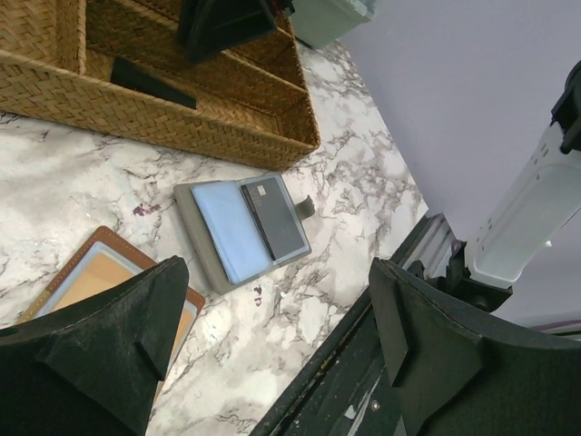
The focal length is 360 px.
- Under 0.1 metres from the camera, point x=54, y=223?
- No.
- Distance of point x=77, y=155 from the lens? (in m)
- 0.274 metres.
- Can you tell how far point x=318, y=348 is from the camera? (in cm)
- 39.1 centimetres.
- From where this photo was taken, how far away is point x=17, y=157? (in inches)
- 9.6 inches.
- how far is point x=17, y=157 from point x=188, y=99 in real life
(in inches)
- 6.7 inches.
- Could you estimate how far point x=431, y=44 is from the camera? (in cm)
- 67.4 centimetres.
